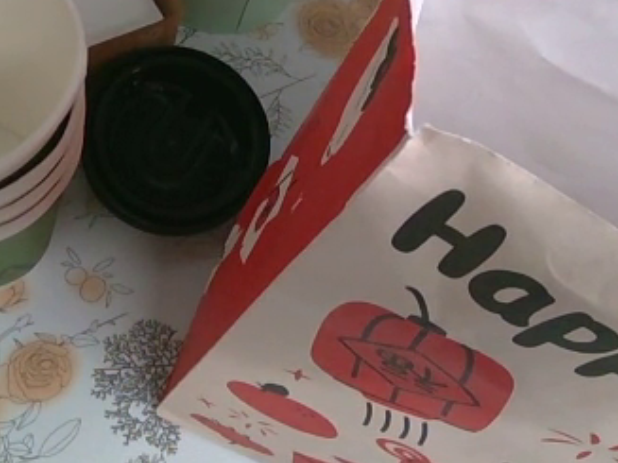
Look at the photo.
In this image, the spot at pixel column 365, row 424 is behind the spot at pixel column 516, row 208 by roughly 10.8 centimeters.
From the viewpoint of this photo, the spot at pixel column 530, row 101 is 25.3 centimeters away.
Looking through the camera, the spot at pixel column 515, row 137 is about 27.0 centimeters away.
